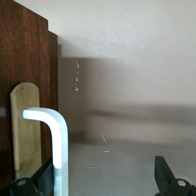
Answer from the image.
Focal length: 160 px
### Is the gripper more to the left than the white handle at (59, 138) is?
No

